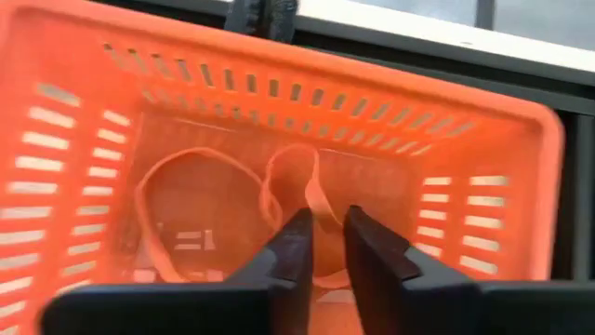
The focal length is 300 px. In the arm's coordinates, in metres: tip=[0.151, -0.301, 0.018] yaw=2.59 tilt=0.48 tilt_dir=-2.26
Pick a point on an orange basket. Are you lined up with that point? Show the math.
Orange basket: pixel (133, 87)
Where the gripper would land: (328, 217)
Gap right in the image ≈ -0.073 m
Gap up in the image ≈ 0.048 m
Image right, in the arm's axes = (cos(yaw), sin(yaw)) = (cos(2.59), sin(2.59)) = (-0.852, 0.524)
Image up, in the arm's axes = (-sin(yaw), cos(yaw)) = (-0.524, -0.852)
Move = gap right × image right + gap up × image up = -0.073 × (-0.852, 0.524) + 0.048 × (-0.524, -0.852) = (0.037, -0.079) m
Goal = tip + move = (0.151, -0.301) + (0.037, -0.079) = (0.188, -0.380) m
Distance to move = √(0.037² + (-0.079)²) = 0.087 m
Lined up (within 0.02 m)? 0.087 ≥ 0.02, so no
